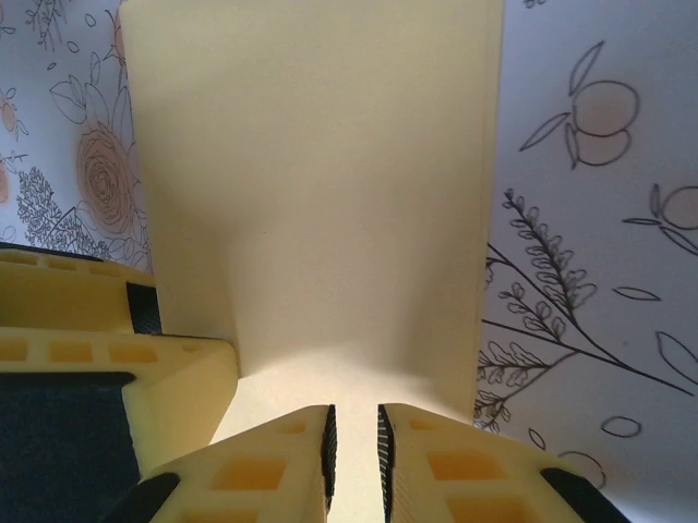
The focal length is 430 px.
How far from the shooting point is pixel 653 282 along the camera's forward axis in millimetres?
71

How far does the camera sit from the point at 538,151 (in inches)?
2.98

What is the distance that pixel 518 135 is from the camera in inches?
3.02

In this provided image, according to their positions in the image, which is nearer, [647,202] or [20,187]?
[647,202]

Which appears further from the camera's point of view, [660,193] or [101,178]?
[101,178]

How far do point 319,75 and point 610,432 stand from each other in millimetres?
95

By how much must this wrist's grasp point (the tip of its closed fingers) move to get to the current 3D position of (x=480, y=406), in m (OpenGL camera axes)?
(0.027, 0.003, -0.001)

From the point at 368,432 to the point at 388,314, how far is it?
3.6 centimetres

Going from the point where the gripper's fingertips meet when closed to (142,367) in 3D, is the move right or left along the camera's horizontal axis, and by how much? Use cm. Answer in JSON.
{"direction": "left", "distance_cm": 4.5}

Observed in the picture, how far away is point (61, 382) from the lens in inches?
2.93

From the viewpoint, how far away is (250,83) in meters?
0.11

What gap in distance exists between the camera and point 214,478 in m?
0.06

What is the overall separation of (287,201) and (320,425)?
56 millimetres

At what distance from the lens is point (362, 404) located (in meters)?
0.11

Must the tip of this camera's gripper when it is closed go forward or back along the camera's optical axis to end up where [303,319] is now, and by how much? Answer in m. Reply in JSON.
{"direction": "forward", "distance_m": 0.022}

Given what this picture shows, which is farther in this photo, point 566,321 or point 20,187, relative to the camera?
point 20,187

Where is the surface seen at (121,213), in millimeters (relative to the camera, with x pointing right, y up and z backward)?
(-86, 18, -157)

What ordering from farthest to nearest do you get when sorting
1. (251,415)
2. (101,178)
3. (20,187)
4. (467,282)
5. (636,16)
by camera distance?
1. (20,187)
2. (101,178)
3. (251,415)
4. (467,282)
5. (636,16)

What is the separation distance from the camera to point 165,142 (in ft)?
0.43

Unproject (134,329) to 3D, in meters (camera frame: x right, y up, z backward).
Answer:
(-0.072, -0.023, -0.140)

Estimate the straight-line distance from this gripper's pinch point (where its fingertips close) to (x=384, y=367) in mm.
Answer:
17

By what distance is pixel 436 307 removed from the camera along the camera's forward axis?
0.09 meters

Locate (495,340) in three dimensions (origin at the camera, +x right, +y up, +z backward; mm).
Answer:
(30, -17, -89)

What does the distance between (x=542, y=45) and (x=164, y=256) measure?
0.12 metres

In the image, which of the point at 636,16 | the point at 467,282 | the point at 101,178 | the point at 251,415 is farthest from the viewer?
the point at 101,178

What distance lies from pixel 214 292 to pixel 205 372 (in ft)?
0.11
